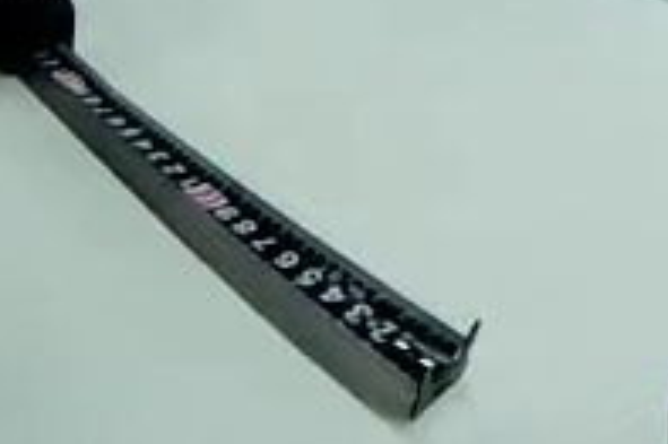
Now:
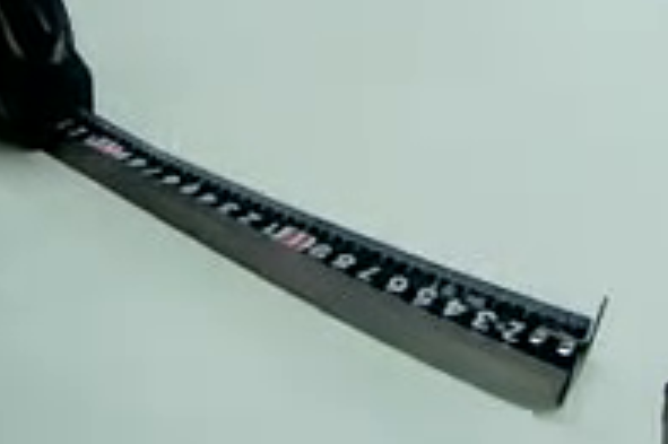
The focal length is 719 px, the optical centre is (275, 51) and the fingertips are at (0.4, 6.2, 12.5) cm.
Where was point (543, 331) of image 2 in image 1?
[410, 338]
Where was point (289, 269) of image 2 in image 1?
[196, 227]
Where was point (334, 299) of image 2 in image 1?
[229, 266]
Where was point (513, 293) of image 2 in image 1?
[397, 294]
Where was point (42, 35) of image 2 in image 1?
out of view
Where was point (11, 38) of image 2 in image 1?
out of view
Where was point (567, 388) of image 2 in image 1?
[421, 402]
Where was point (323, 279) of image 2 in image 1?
[223, 243]
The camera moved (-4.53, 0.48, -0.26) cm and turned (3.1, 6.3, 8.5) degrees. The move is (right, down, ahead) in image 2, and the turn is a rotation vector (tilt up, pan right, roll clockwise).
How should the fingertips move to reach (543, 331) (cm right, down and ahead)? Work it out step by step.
Match in image 1: (410, 338)
Lens distortion: too large to triangulate
Depth by eye ≈ 18.3 cm
Right of the camera ≈ 7.6 cm
Down from the camera ≈ 7.9 cm
From the fingertips = (right, down, depth) − fingertips = (7.6, 7.9, 18.3) − (0.4, 6.2, 12.5) = (7.2, 1.7, 5.8) cm
Would the fingertips close on that exact spot? no
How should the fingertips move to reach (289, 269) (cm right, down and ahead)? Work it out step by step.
Match in image 1: (196, 227)
Lens distortion: small
Without the rotation = (196, 227) rotated by (-3.1, -6.3, -8.5) degrees = (144, 288)
Parallax in x = 144 − 289 = -145 px
Pixels from centre = 144 − 275 = -131 px
Depth = (focal length × move right − pixels from centre × move ahead) ÷ parallax = (719 × (-4.53) − (-131) × (-0.26)) ÷ (-145) = (-3257.07 − 34.06) ÷ (-145) = -3291.13 ÷ (-145) = 22.7 cm
Right of the camera ≈ 0.5 cm
Down from the camera ≈ 7.1 cm
From the fingertips = (right, down, depth) − fingertips = (0.5, 7.1, 22.7) − (0.4, 6.2, 12.5) = (0.1, 0.9, 10.2) cm
Would the fingertips close on that exact spot? no
